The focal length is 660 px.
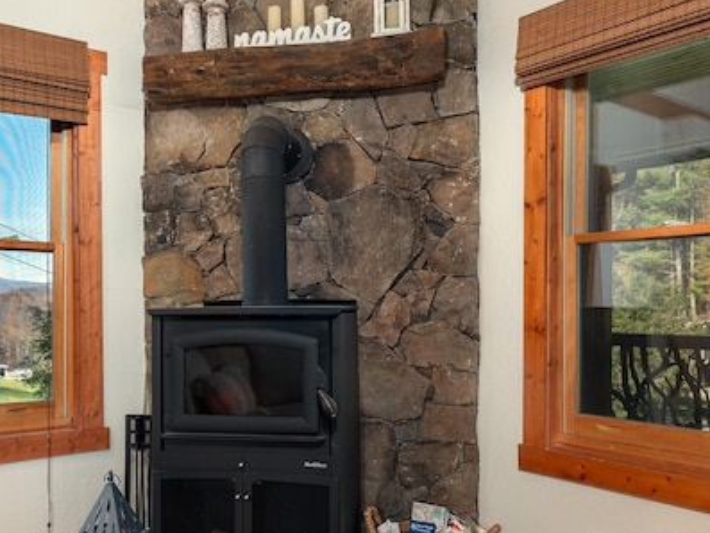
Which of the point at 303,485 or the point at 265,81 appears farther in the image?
the point at 265,81

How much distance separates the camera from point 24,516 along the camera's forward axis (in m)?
2.52

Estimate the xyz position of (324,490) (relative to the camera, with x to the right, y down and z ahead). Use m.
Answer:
(-0.10, 0.72, 2.09)

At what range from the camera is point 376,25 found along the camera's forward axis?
2.73 m

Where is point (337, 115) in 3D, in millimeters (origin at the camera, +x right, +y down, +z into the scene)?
(-78, -620, 2791)

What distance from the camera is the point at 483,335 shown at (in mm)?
2664

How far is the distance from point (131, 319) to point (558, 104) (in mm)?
1947

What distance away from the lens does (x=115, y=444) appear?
2.76 meters

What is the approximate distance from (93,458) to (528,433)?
1778 mm

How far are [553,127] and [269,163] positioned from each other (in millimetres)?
1057

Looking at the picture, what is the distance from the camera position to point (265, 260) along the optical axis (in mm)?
2329

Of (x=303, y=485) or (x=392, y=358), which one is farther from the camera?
(x=392, y=358)

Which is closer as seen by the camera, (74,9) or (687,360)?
(687,360)

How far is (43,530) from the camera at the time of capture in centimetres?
256

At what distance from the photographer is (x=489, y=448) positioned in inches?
103

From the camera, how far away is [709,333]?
2.24m

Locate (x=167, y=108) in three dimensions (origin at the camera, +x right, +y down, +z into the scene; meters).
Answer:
(-0.83, -0.69, 2.91)

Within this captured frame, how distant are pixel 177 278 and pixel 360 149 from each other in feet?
3.13

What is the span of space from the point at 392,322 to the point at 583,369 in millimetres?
736

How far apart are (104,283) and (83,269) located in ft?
0.35

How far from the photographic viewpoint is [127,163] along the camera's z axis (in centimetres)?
290
